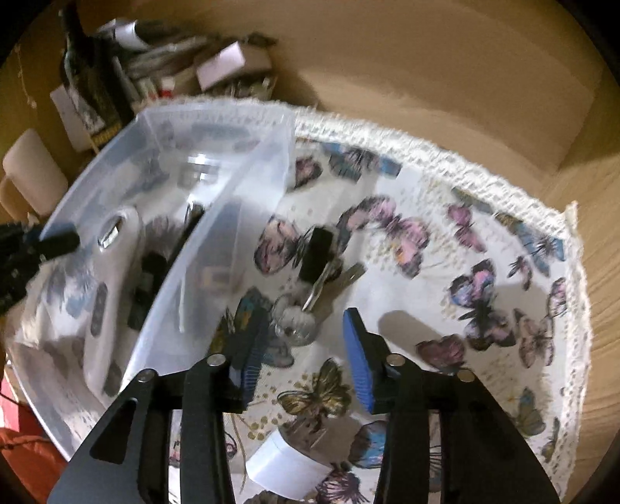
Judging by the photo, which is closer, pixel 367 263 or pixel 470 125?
pixel 367 263

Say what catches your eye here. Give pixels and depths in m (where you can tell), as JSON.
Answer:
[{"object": "small white box", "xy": [287, 461], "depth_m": 0.080}, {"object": "black fob", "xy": [316, 253], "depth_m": 0.172}, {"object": "clear faceted ball", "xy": [295, 322]}]

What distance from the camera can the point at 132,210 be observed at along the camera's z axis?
0.153 m

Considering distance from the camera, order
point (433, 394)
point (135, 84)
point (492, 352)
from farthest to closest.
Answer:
point (135, 84) → point (492, 352) → point (433, 394)

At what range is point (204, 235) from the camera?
97 millimetres

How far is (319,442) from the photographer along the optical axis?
0.110m

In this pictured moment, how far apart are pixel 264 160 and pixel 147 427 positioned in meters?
0.142

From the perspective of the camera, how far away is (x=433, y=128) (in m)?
0.246

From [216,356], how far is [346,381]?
0.089m

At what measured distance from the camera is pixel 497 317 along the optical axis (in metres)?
0.143

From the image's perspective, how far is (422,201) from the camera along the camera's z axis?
7.76 inches

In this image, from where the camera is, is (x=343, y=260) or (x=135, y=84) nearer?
(x=343, y=260)

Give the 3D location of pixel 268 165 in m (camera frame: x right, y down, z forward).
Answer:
(-0.023, -0.059, 0.145)

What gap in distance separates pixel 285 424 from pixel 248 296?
88 mm

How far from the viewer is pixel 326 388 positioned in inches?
5.06

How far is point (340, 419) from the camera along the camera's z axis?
0.388 ft

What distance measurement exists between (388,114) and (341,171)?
137mm

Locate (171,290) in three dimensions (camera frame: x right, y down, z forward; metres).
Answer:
(-0.052, 0.013, 0.084)
